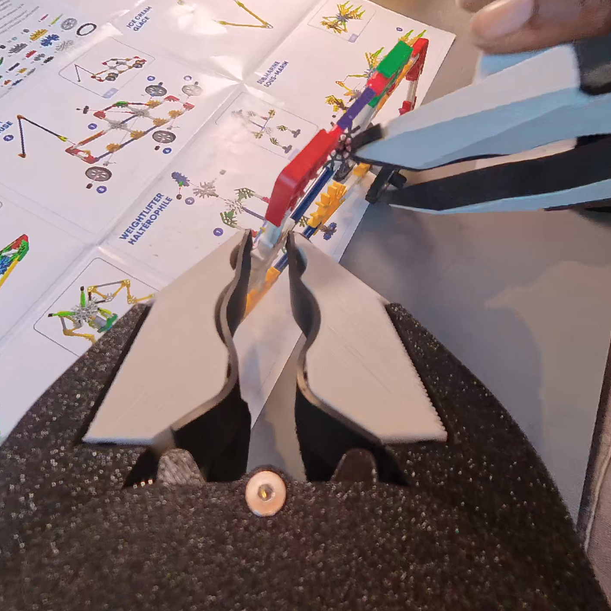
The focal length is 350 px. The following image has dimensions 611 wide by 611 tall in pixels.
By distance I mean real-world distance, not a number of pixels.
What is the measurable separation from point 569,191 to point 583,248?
6.62 inches

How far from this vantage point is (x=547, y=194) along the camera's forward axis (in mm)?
143

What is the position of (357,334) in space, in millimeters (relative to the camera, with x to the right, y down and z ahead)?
(12, 6, 89)

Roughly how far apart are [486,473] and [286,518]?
0.035 meters

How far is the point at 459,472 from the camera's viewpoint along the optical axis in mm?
64

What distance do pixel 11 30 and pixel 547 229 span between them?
483 mm

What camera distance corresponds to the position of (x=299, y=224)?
0.246 meters

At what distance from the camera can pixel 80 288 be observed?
20.3cm

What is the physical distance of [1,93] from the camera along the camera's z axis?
24.2cm

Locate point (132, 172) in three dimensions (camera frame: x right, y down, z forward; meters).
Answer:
(-0.128, -0.098, 0.237)

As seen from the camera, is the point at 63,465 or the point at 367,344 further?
the point at 367,344

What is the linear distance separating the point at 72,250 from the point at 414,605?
243mm

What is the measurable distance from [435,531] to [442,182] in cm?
14.4

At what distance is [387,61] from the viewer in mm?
123

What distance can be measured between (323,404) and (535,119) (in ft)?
0.309

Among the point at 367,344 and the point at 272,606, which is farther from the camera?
the point at 367,344

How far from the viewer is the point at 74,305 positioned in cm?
19.9

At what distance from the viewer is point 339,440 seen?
0.073 m

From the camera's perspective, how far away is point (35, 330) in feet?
0.625

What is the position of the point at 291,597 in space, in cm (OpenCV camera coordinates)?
(-0.2, 3.5, 4.6)
